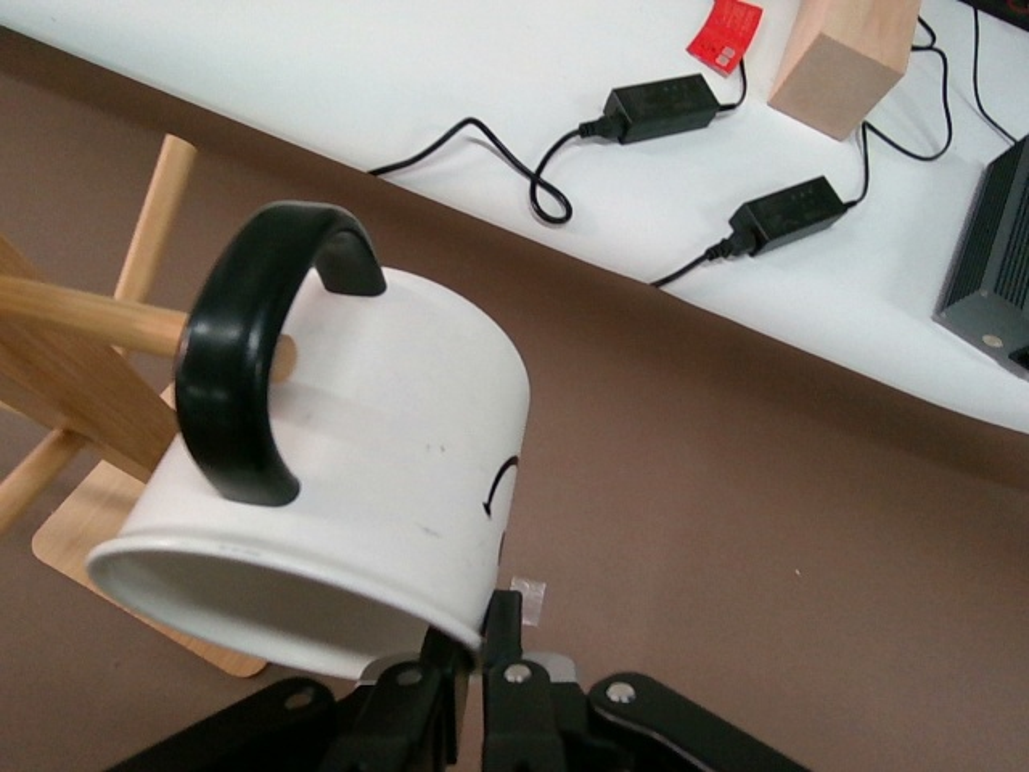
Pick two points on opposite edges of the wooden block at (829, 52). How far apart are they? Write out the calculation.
Physical size ≈ 12.7 cm
Endpoints: (789, 39), (901, 78)
Apparent size = √((901 - 789)² + (78 - 39)²) = 119 px
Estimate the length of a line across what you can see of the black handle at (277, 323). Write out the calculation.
Physical size ≈ 5.6 cm
Endpoints: (211, 481), (328, 205)
Apparent size = √((328 - 211)² + (481 - 205)²) = 300 px
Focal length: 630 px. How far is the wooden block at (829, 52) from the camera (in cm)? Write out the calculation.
Depth = focal length × physical size / apparent size = 630 × 12.7 / 119 = 67.2 cm
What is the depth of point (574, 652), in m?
0.428
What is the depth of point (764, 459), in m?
0.511
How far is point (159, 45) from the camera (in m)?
0.540
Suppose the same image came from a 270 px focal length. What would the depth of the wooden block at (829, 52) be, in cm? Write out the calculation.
Depth = focal length × physical size / apparent size = 270 × 12.7 / 119 = 28.8 cm
